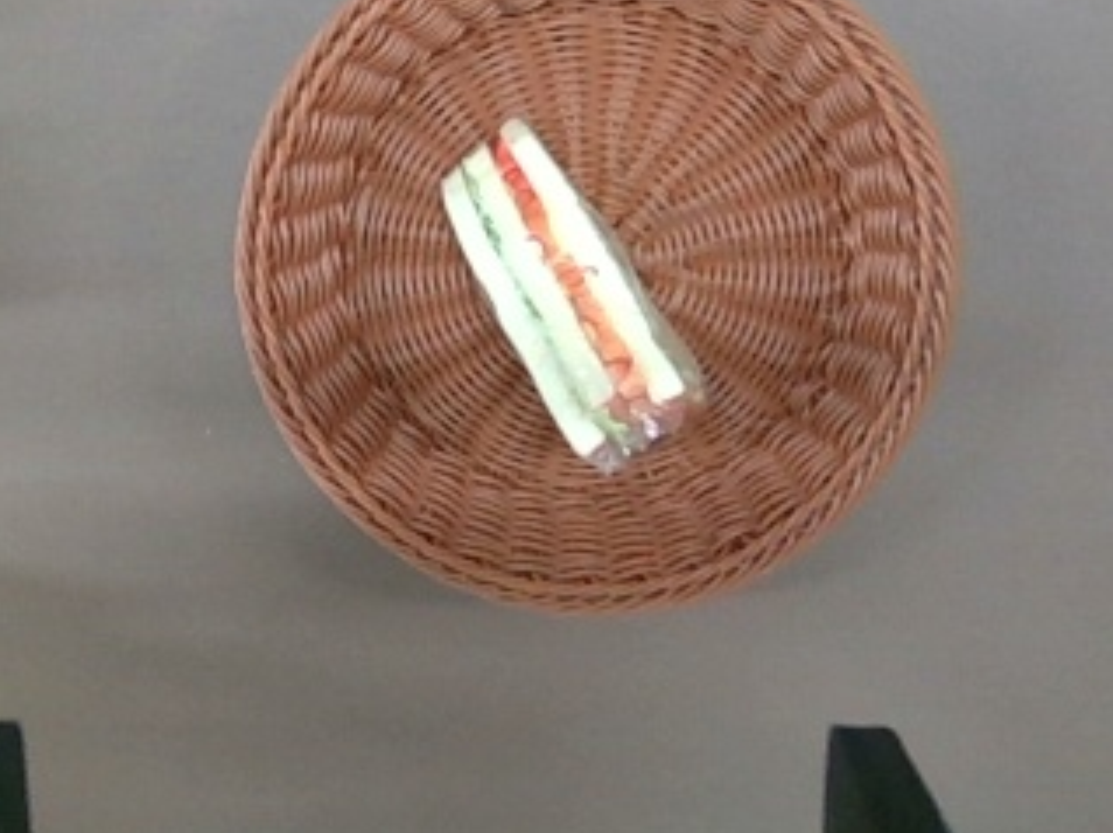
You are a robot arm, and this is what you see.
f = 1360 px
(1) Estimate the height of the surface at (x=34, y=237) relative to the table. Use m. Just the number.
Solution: 0.000
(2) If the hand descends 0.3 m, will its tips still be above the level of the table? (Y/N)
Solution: Y
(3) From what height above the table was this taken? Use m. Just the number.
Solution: 0.605
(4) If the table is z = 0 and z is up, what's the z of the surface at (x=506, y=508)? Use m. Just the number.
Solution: 0.023
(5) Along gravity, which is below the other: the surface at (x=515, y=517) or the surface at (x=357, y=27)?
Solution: surface at (x=515, y=517)
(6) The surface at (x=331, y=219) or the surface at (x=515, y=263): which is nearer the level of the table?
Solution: surface at (x=331, y=219)
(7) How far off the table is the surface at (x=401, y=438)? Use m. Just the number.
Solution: 0.019
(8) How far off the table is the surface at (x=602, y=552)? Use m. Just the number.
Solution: 0.035
